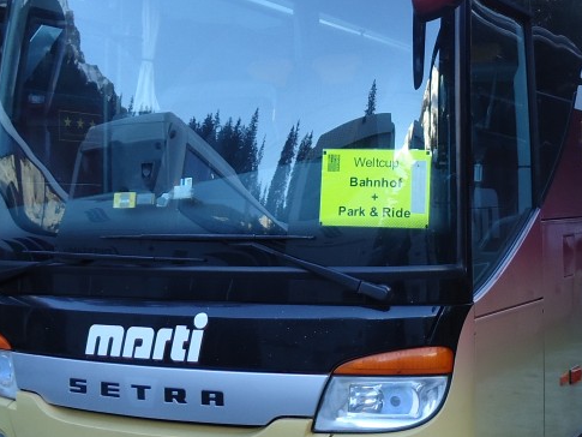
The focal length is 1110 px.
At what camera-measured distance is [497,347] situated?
4243 millimetres

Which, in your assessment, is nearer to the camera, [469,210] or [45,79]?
[469,210]

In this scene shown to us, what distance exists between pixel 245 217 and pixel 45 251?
0.93m

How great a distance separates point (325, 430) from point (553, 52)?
7.11ft

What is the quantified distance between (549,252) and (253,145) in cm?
157

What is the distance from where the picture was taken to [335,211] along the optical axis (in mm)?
3881

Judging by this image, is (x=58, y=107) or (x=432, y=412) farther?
(x=58, y=107)

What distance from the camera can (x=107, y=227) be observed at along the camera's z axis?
4283mm

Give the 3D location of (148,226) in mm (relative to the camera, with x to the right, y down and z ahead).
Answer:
(-536, 28, 4185)

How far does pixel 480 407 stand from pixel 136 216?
4.81 ft

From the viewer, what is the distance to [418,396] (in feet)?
12.7

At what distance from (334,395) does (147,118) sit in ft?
4.21

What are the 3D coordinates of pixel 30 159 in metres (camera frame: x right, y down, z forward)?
(-1.07, -0.25, 4.59)

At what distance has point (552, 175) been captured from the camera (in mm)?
4914

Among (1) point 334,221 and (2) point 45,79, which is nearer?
(1) point 334,221

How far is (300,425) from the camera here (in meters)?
3.93

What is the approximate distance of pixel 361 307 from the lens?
3873 millimetres

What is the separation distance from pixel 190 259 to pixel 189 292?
121 millimetres

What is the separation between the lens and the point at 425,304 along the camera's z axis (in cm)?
384

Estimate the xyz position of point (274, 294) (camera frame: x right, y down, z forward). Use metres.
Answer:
(-0.06, 0.27, 3.94)

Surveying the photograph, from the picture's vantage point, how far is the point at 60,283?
4.40m
